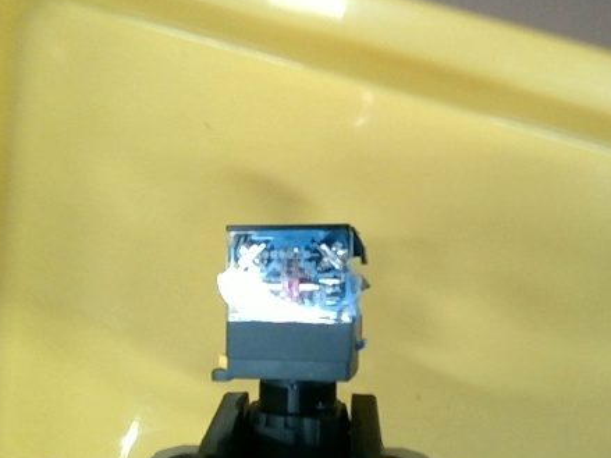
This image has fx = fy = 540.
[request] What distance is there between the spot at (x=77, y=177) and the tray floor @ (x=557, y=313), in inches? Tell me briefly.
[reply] A string stretched from the spot at (x=77, y=177) to the tray floor @ (x=557, y=313) would measure 7.0 in.
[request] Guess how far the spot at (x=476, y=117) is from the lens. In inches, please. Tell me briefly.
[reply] From the lens, the spot at (x=476, y=117) is about 6.8 in away.
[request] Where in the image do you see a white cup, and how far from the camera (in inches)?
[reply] I don't see any white cup in this image.
